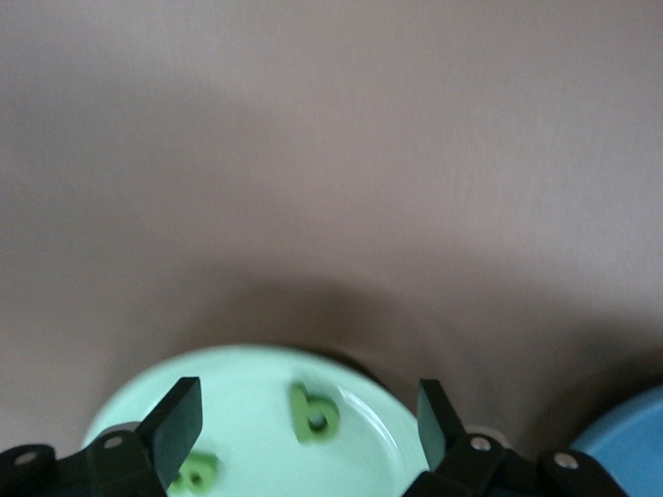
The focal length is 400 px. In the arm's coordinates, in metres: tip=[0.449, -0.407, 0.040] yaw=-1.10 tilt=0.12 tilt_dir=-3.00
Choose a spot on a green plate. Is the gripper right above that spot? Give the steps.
Green plate: pixel (371, 456)
Spot straight below the gripper: (319, 351)
Gap right in the image ≈ 0.027 m
Gap up in the image ≈ -0.061 m
Image right, in the arm's axes = (cos(yaw), sin(yaw)) = (cos(-1.10), sin(-1.10)) = (0.454, -0.891)
Image up, in the arm's axes = (-sin(yaw), cos(yaw)) = (0.891, 0.454)
Move = gap right × image right + gap up × image up = 0.027 × (0.454, -0.891) + (-0.061) × (0.891, 0.454) = (-0.042, -0.052) m
New position = tip + move = (0.449, -0.407) + (-0.042, -0.052) = (0.407, -0.459) m
Length of the move = √((-0.042)² + (-0.052)²) = 0.067 m
Lined up (within 0.02 m)? 0.067 ≥ 0.02, so no
